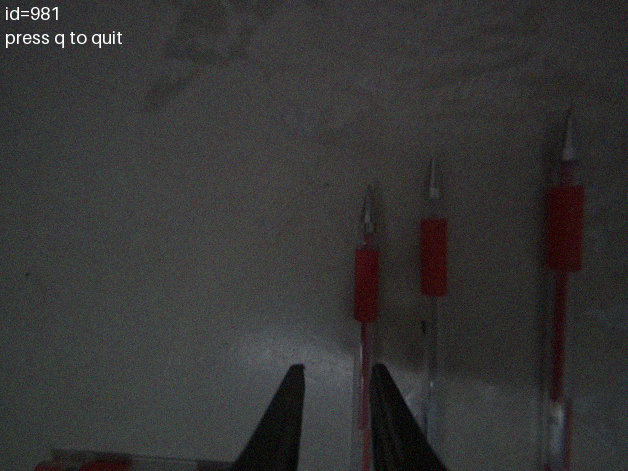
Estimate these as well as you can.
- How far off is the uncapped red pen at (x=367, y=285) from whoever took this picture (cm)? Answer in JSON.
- {"value_cm": 11.4}
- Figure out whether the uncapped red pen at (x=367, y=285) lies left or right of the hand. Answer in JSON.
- {"value": "right"}
